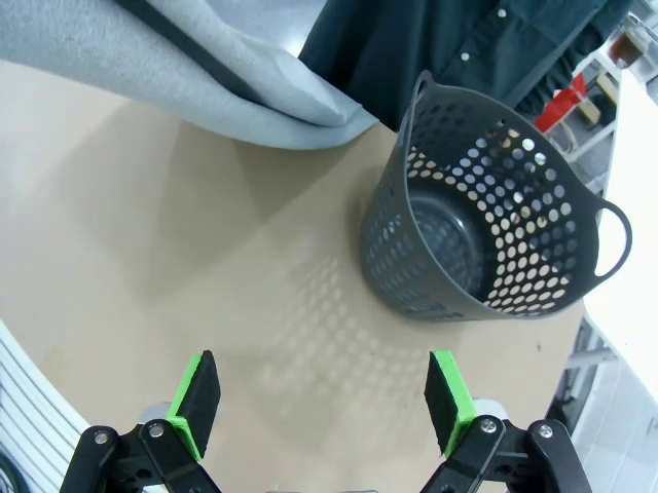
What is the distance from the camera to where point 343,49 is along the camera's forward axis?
0.517 meters

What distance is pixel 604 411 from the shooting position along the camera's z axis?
1251 mm

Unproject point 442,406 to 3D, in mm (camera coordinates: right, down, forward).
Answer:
(37, 49, 112)

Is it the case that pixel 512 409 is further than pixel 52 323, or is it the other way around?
pixel 512 409

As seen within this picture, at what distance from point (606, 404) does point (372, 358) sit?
1561mm

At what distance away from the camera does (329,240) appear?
1.581ft

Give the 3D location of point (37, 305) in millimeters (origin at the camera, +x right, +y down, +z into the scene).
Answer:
(-372, 62, 369)

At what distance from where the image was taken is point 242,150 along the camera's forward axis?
19.47 inches

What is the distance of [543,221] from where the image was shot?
1.326 feet

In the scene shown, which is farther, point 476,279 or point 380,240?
point 476,279

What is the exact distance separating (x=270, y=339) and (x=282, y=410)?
8.5 centimetres

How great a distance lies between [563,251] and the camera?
1.231 feet

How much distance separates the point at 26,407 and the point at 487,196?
0.666 metres

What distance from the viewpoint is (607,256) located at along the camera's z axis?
2.020 ft

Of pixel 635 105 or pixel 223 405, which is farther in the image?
pixel 635 105

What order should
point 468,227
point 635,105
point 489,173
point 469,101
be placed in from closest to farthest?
point 469,101 → point 489,173 → point 468,227 → point 635,105

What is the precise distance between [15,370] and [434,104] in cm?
59.4

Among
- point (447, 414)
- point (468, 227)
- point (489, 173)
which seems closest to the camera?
point (447, 414)

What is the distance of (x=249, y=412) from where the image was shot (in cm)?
39.7

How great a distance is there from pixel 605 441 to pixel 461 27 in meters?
1.645

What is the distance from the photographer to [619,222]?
0.657 metres

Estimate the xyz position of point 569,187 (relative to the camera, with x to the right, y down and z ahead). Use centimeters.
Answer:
(27.2, -7.9, 35.7)

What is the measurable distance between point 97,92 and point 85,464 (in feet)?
1.962
